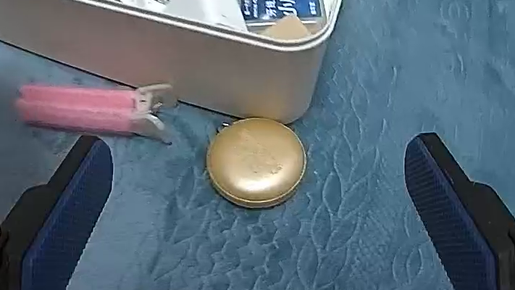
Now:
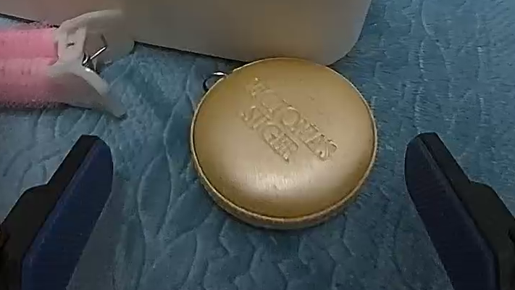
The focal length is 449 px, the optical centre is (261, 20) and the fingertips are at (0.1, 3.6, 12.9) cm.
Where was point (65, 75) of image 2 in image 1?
[141, 119]
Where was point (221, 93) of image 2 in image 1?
[225, 134]
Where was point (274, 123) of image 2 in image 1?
[251, 153]
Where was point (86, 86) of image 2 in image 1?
[152, 125]
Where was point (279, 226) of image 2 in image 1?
[249, 205]
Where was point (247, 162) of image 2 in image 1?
[235, 171]
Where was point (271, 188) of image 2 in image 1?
[246, 185]
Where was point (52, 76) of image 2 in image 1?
[132, 119]
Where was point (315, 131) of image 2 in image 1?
[272, 159]
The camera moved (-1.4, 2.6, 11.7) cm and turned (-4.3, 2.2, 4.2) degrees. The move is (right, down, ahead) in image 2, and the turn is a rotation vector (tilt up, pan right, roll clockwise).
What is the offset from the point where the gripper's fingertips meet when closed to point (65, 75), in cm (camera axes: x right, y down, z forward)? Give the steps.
Match in image 1: (141, 119)
Lens distortion: too large to triangulate
Depth by eye ≈ 12.9 cm
Right of the camera ≈ -6.1 cm
Down from the camera ≈ 1.7 cm
From the fingertips = (right, down, depth) - fingertips = (-6.1, 1.7, 12.9) - (0.1, 3.6, 12.9) = (-6.2, -1.9, 0.0) cm
If I closed now, would that point be between the fingertips? no
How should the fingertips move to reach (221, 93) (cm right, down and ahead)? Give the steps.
Match in image 1: (225, 134)
Lens distortion: too large to triangulate
Depth by eye ≈ 12.9 cm
Right of the camera = (x - centre x) * depth / focal length = (221 - 261) * 12.9 / 449 = -1.1 cm
Down from the camera = (y - centre y) * depth / focal length = (93 - 20) * 12.9 / 449 = 2.1 cm
From the fingertips = (right, down, depth) - fingertips = (-1.1, 2.1, 12.9) - (0.1, 3.6, 12.9) = (-1.2, -1.5, 0.0) cm
If I closed now, would that point be between the fingertips? maybe
